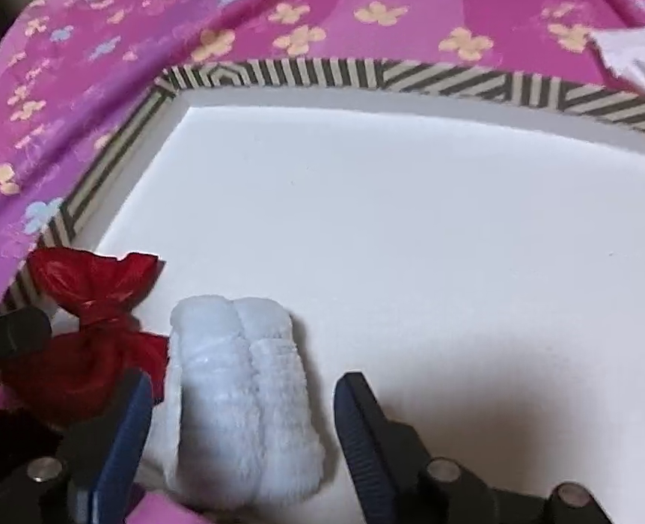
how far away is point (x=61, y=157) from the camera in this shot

0.315 metres

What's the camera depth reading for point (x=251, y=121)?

0.282 metres

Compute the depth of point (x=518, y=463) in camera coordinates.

0.148 metres

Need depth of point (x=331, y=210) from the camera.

0.229 metres

